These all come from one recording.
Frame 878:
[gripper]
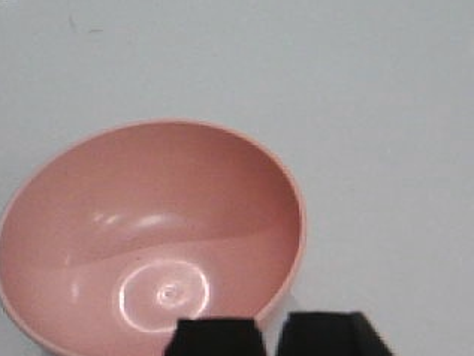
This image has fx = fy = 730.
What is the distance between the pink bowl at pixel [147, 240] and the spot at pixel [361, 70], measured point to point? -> 0.193 metres
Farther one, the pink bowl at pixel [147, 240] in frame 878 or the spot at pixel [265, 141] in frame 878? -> the spot at pixel [265, 141] in frame 878
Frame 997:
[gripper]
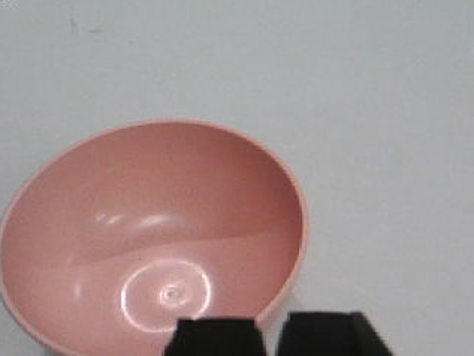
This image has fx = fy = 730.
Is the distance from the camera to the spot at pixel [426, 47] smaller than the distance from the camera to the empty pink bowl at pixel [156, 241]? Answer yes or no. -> no
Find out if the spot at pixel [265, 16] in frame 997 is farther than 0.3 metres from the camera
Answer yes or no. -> yes
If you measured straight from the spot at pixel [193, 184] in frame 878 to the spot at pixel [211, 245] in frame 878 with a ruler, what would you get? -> 0.032 metres
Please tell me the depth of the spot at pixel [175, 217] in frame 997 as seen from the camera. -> 0.375 metres
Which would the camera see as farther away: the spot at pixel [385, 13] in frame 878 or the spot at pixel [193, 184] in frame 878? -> the spot at pixel [385, 13] in frame 878
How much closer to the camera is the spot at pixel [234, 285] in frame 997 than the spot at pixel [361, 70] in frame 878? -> 0.128 metres
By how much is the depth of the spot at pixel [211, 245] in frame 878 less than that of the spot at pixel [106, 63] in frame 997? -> 0.132 metres
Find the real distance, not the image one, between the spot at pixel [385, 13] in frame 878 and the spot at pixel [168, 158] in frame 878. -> 0.229 metres
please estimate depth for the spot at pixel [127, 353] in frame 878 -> 0.331 metres
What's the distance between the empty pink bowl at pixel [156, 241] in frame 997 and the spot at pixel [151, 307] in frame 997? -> 0.036 metres
